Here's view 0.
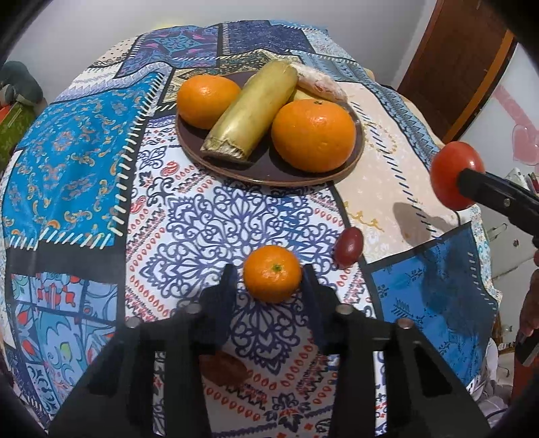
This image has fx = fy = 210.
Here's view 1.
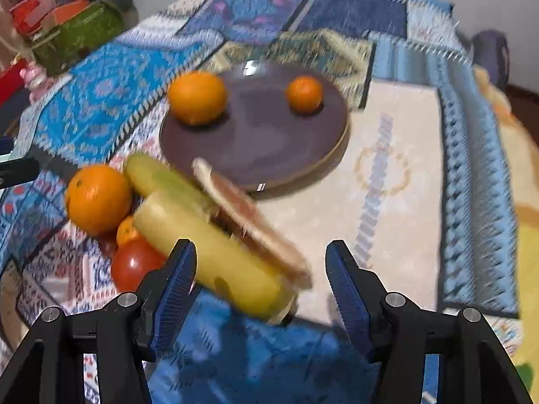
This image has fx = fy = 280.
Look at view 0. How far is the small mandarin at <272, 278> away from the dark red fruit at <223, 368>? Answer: 5.9 cm
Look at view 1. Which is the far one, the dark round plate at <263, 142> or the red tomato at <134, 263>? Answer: the dark round plate
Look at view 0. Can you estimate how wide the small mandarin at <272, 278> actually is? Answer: 3.3 cm
